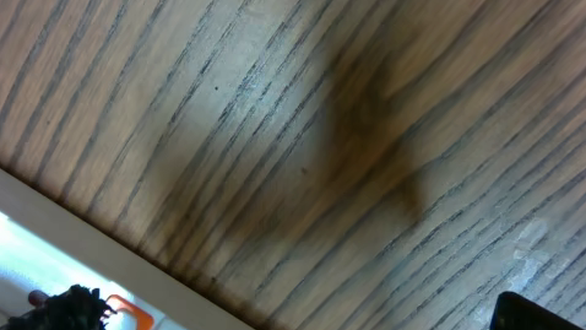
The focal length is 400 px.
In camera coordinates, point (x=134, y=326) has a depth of 11.7 centimeters.
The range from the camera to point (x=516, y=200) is 11.8 centimeters.
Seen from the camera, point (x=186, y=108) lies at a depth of 12.0 centimeters.
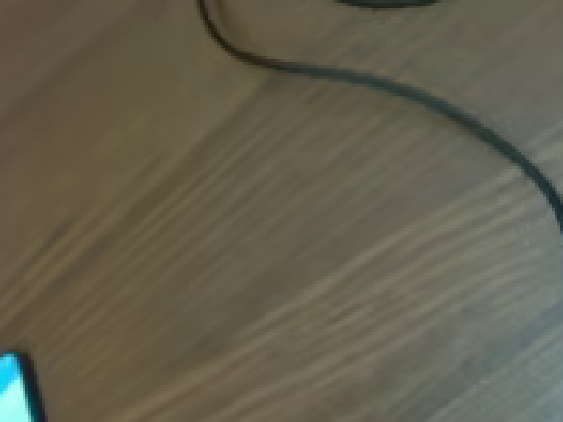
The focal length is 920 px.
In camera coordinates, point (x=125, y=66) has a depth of 56.7 centimeters.
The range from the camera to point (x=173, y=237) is 52.0 centimeters.
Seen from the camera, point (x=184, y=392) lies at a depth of 49.3 centimeters.
